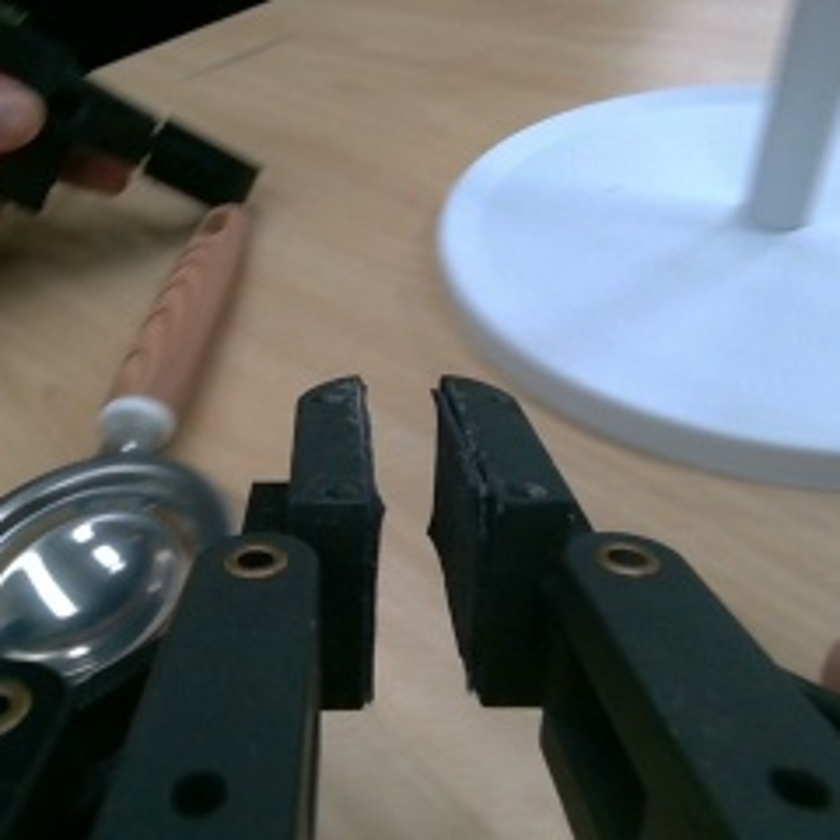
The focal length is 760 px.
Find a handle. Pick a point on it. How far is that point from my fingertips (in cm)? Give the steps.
Where the fingertips would meet: pixel (415, 464), depth ~ 11.2 cm
Handle: pixel (159, 369), depth ~ 20.7 cm
Forward = object depth - fingertip depth = 20.7 - 11.2 = 9.5 cm
Right of the fingertips ~ -6.2 cm
Down from the fingertips ~ -2.0 cm
Total distance = sqrt(forward**2 + right**2 + down**2) = sqrt(9.5**2 + (-6.2)**2 + (-2.0)**2) = 11.5 cm
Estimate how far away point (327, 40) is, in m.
0.452
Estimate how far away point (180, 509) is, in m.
0.176
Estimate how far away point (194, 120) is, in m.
0.382
